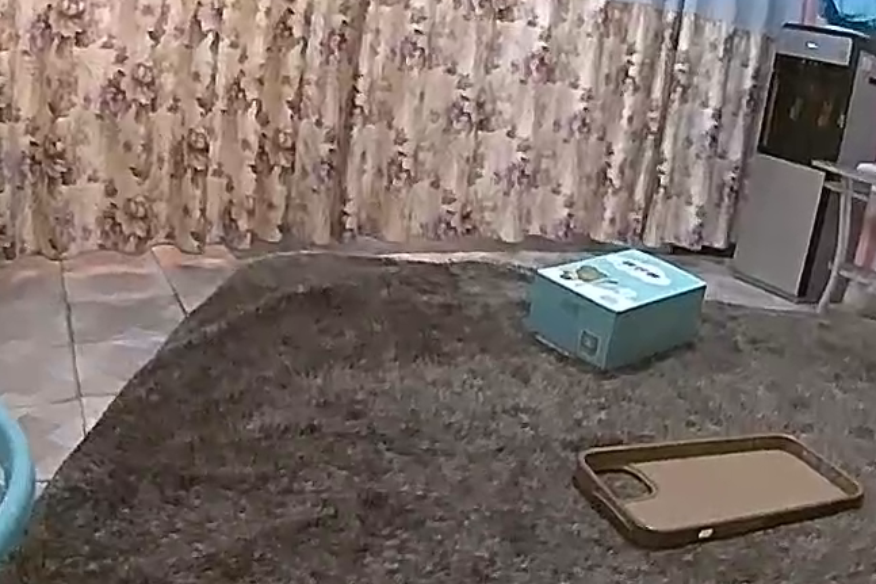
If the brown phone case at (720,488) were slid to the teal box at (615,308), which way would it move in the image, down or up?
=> Up
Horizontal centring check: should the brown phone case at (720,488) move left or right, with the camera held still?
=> Left
